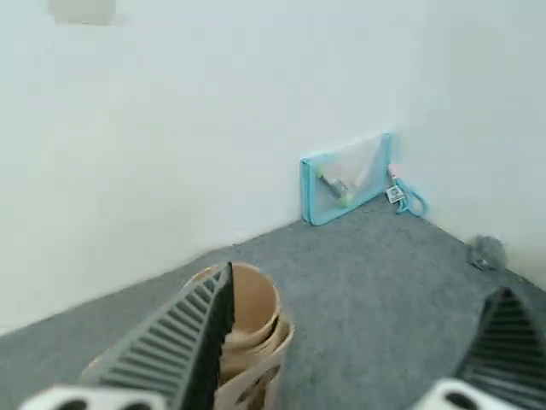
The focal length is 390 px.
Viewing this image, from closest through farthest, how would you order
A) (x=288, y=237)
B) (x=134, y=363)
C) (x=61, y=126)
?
(x=134, y=363), (x=61, y=126), (x=288, y=237)

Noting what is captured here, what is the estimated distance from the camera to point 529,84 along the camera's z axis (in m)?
0.438

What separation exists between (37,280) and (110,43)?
0.782ft

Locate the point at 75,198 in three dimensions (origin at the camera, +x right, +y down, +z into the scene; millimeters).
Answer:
(-187, -4, 383)

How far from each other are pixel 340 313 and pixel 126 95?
1.047 feet

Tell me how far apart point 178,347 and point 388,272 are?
1.430 feet

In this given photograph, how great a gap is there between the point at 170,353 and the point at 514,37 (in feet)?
1.688

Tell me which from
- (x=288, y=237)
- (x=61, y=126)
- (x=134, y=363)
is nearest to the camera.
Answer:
(x=134, y=363)

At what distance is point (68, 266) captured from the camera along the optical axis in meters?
0.399

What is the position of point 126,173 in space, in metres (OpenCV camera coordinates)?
(-0.144, -0.030, 0.402)

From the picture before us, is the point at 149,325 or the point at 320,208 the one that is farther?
the point at 320,208

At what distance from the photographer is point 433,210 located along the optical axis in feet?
1.967

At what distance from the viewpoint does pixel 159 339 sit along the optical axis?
3.49 inches

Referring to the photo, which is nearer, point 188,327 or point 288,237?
point 188,327

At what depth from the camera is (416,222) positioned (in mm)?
558

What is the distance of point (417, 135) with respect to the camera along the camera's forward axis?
59.2 cm

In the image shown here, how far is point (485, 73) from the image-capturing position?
1.573ft

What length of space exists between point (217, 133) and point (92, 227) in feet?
0.551

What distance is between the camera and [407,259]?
1.659 feet

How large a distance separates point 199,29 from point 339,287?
31.8 centimetres

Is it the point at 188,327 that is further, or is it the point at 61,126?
the point at 61,126

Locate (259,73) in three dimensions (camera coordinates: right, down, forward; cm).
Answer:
(-0.7, -15.0, 44.8)

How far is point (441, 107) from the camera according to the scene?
54.5 centimetres
